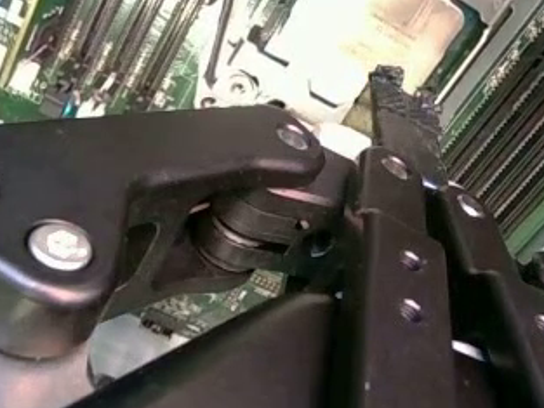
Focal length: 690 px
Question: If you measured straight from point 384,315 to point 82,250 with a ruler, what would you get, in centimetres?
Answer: 3.4 cm

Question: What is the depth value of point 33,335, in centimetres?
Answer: 7.0 cm

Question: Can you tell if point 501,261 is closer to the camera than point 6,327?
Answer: no

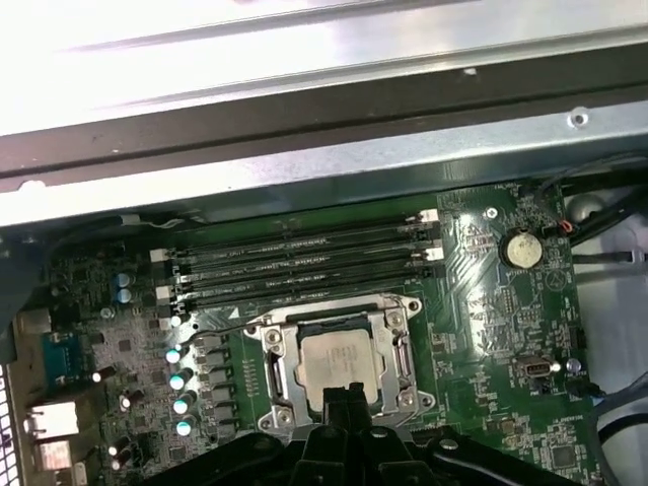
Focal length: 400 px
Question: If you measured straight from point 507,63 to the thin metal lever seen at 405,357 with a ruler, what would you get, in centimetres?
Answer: 17.5 cm

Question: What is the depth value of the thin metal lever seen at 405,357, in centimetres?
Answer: 22.4 cm

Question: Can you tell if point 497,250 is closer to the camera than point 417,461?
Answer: no

